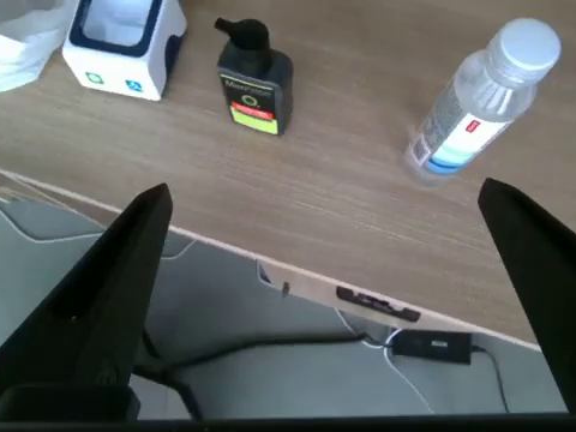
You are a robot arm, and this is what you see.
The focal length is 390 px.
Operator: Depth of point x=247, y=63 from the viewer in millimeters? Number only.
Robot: 336
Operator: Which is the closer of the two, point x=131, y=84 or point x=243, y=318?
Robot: point x=131, y=84
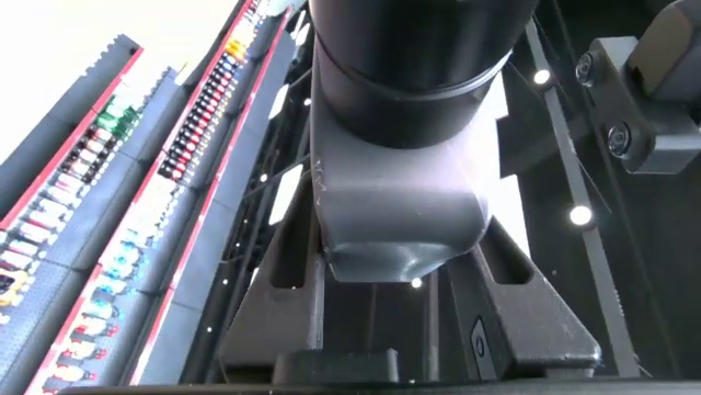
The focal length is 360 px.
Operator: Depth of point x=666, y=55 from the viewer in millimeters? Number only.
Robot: 188
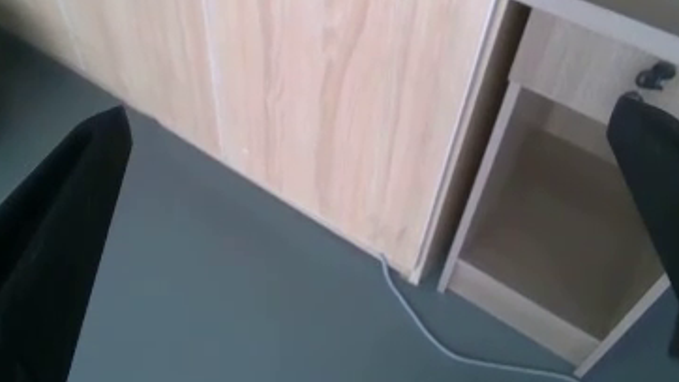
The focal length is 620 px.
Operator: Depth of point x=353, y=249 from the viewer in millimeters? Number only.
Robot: 1136
